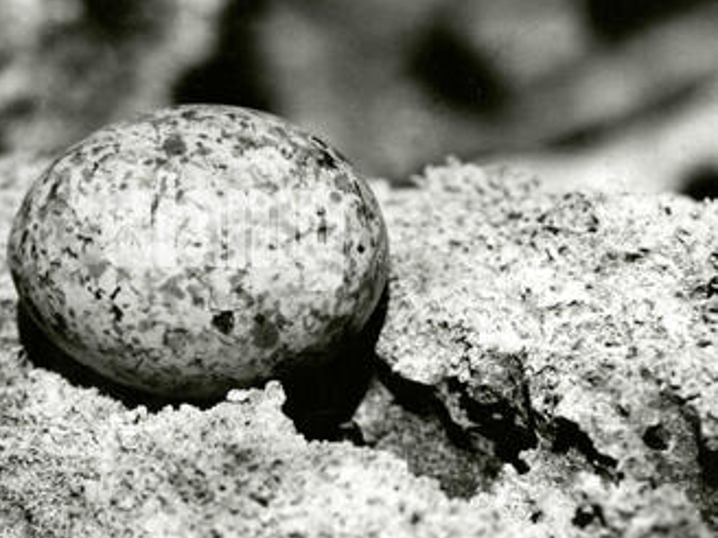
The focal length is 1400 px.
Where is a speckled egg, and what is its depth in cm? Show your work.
Location: (198, 250)
Endpoints: (9, 259), (386, 246)
Span in the image = √((386 - 9)² + (259 - 246)²) = 377 px
True span ≈ 4.3 cm
Distance = focal length × true span / span in the image = 1400 × 4.3 / 377 = 16.0 cm
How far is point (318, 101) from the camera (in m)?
0.211
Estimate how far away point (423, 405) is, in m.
0.173
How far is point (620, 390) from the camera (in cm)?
15.8
